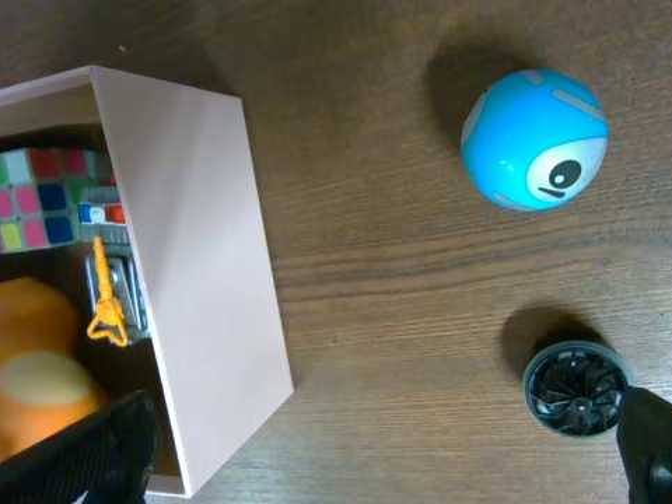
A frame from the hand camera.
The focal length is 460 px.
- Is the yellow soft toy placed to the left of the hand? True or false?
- true
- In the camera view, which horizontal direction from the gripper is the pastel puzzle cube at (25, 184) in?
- left
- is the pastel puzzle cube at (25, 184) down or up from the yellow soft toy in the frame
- up
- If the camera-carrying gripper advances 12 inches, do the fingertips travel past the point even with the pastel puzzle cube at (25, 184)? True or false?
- true
